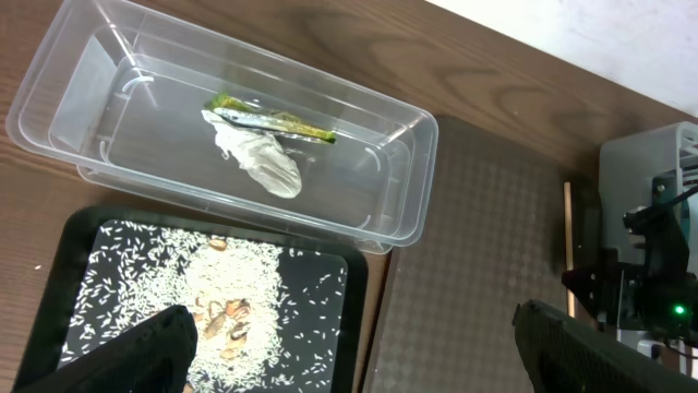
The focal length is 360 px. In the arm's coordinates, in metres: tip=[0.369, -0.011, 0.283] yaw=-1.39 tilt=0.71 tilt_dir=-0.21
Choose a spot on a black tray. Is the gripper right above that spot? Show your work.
Black tray: at (49, 331)
Spot straight below the gripper: (262, 280)
Gap right in the image ≈ -0.175 m
Gap up in the image ≈ -0.043 m
Image right, in the arm's axes = (cos(yaw), sin(yaw)) = (cos(-1.39), sin(-1.39)) = (0.180, -0.984)
Image up, in the arm's axes = (-sin(yaw), cos(yaw)) = (0.984, 0.180)
Move = gap right · image right + gap up · image up = -0.175 · (0.180, -0.984) + (-0.043) · (0.984, 0.180) = (-0.074, 0.164) m
Goal = tip + move = (0.369, -0.011) + (-0.074, 0.164) = (0.295, 0.153) m
Length of the move = √((-0.074)² + 0.164²) = 0.180 m
Lined up (within 0.02 m)? 0.180 ≥ 0.02, so no
